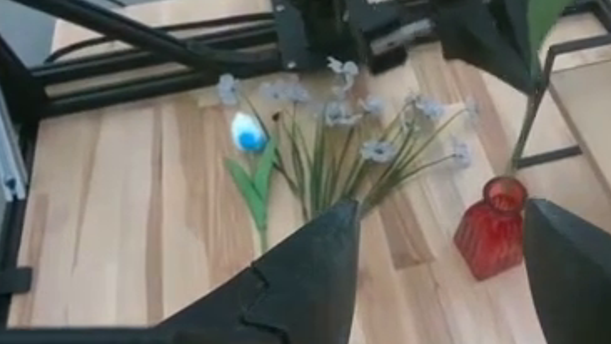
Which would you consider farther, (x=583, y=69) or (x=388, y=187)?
(x=388, y=187)

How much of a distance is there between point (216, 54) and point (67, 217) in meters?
0.239

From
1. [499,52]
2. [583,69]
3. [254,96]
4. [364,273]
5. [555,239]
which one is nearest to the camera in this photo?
[555,239]

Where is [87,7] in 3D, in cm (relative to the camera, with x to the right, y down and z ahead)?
(-22.1, -17.0, 58.3)

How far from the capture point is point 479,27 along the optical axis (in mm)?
343

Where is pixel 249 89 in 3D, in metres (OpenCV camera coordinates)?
(-0.066, -0.102, 0.678)

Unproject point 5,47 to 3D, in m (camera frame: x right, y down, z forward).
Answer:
(-0.313, -0.133, 0.615)

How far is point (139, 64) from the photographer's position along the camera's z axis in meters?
0.708

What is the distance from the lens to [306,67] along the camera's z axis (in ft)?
2.190

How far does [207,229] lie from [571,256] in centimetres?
52.5

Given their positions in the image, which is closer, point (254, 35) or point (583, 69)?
point (583, 69)

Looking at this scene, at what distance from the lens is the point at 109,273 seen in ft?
1.885

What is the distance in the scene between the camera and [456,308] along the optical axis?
1.641ft

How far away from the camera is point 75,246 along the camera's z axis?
59.6 cm

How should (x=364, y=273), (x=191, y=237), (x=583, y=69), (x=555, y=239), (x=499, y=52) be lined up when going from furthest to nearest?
(x=191, y=237), (x=364, y=273), (x=583, y=69), (x=499, y=52), (x=555, y=239)

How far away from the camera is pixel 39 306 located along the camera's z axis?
0.567 metres

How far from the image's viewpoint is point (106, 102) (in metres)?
0.692

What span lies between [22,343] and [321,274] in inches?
1.61

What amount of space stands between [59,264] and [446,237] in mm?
386

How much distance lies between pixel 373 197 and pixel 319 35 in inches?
8.38

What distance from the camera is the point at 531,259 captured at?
9.7cm

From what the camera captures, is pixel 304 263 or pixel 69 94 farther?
pixel 69 94

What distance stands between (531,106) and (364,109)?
0.197 m
